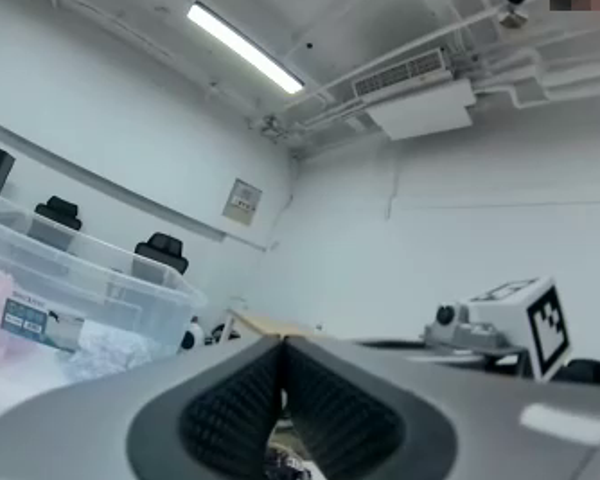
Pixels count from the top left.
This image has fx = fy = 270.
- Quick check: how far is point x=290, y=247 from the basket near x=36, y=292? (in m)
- 3.18 m.
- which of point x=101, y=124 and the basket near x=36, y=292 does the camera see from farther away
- Point x=101, y=124.
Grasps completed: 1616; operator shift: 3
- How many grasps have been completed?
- 1616 grasps have been completed.
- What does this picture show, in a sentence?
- A gripper's dark fingers in a white room, with a clear plastic bin on the left and a white box bearing a black-and-white marker on the right.
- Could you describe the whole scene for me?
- This is a low, upward-tilted view of a white-walled room with exposed pipes, a lit tube light and a vented unit on the ceiling. A clear plastic bin with pink and white contents stands on the left, with the tops of black chairs behind it, and a white box with a black-and-white square marker is on the right. Dark, ridged gripper fingers fill the bottom centre.
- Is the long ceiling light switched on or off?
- Switched on
